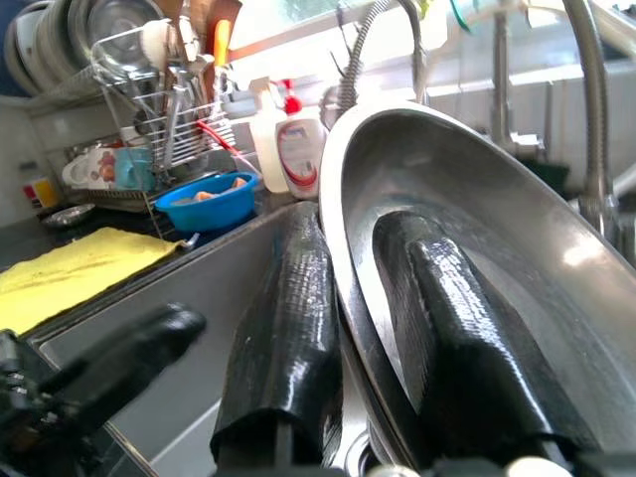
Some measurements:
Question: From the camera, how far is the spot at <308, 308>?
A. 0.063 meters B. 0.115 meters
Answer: A. 0.063 meters

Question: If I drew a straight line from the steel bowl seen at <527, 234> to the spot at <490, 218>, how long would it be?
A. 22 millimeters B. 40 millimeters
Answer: A. 22 millimeters

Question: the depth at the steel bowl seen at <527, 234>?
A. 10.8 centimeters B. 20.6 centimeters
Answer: B. 20.6 centimeters

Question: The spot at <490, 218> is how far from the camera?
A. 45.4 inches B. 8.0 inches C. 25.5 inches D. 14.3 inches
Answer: B. 8.0 inches

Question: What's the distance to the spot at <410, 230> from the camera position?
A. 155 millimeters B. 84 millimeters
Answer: B. 84 millimeters

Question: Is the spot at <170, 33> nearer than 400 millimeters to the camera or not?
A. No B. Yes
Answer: A. No

